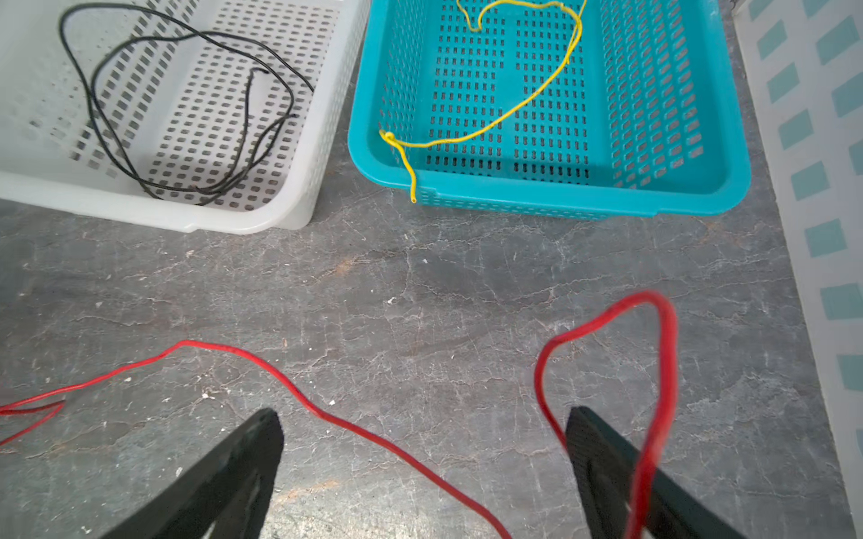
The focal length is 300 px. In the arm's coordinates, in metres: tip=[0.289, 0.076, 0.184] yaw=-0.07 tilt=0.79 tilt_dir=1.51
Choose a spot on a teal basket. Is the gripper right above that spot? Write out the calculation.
Teal basket: at (627, 141)
Spot straight below the gripper: (427, 393)
Error right in the picture ≈ 0.191 m
Error up in the picture ≈ 0.212 m
Picture right, in the arm's axes = (cos(yaw), sin(yaw)) = (cos(-0.07), sin(-0.07)) = (0.998, -0.070)
Picture up, in the arm's axes = (-sin(yaw), cos(yaw)) = (0.070, 0.998)
Move = error right × picture right + error up × picture up = 0.191 × (0.998, -0.070) + 0.212 × (0.070, 0.998) = (0.205, 0.198) m
New position = tip + move = (0.289, 0.076) + (0.205, 0.198) = (0.494, 0.274) m
Length of the move = √(0.205² + 0.198²) = 0.285 m
Lined up (within 0.02 m)? 0.285 ≥ 0.02, so no
